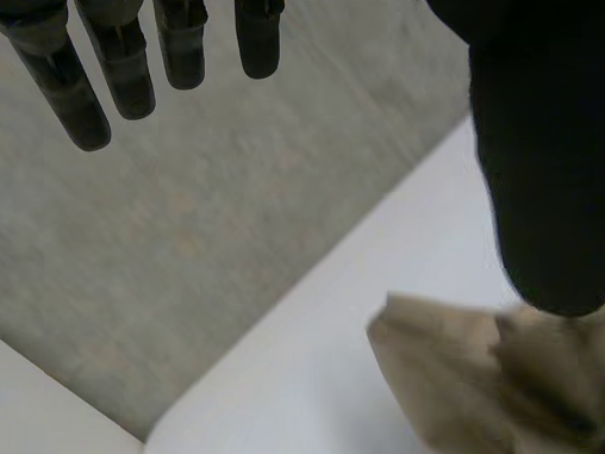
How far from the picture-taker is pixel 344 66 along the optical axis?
0.634 metres

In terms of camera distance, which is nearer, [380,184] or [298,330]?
[298,330]

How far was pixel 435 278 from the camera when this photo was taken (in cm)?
44.4

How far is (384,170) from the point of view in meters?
0.676

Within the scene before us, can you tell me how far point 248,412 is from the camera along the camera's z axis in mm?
496

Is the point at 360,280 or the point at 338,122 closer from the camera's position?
the point at 360,280

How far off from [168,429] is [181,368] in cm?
8.5

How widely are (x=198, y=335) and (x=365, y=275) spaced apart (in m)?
0.266

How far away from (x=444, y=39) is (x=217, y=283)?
1.498 ft

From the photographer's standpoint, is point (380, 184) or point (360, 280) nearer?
point (360, 280)

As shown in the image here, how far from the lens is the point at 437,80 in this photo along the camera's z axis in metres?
0.670

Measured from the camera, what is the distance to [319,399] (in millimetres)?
425

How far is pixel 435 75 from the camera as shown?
66.8 centimetres

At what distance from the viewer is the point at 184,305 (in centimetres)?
64.2

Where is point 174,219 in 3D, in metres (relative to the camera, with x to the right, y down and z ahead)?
(-0.171, -0.009, 0.617)

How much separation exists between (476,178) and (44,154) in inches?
20.24

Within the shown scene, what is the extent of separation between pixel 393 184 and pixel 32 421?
553 millimetres

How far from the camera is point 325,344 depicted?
491 mm

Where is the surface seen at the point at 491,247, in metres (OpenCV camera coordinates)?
(0.166, 0.018, 0.422)

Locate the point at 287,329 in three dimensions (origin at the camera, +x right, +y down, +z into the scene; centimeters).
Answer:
(-1.9, 13.0, 58.4)

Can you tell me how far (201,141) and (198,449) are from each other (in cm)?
37.8
